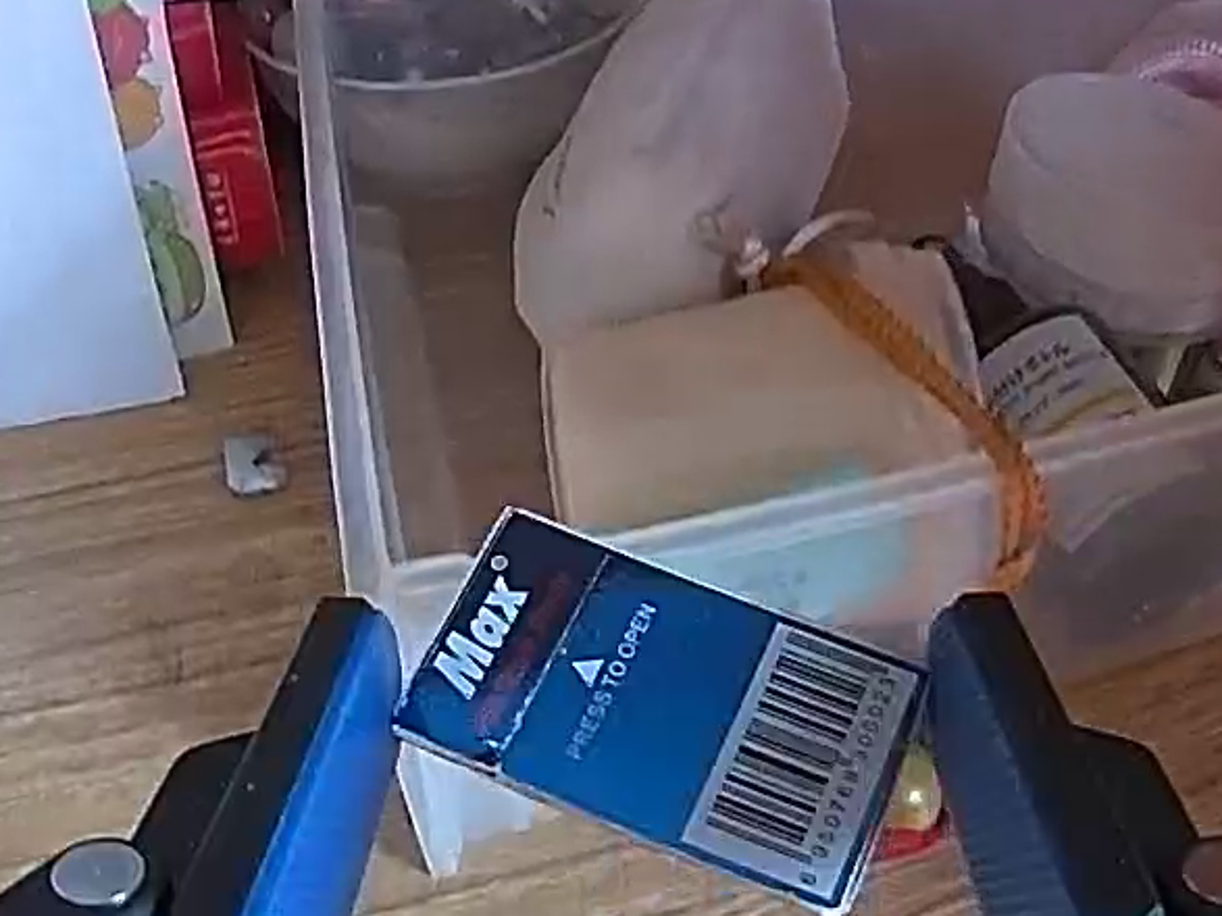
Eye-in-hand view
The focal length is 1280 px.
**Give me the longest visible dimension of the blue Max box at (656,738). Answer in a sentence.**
Measured along its longest side, the blue Max box at (656,738) is about 4.6 cm.

